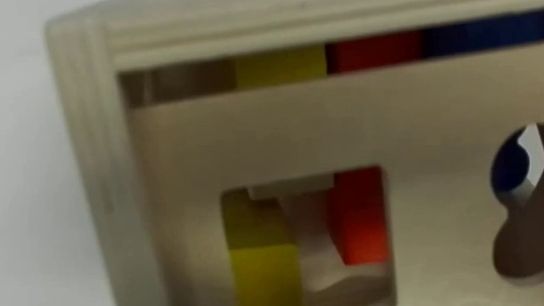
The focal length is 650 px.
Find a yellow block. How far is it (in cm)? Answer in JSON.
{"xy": [260, 240], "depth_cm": 14.9}
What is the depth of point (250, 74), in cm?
13.6
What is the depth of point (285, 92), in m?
0.129
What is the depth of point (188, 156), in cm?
13.2
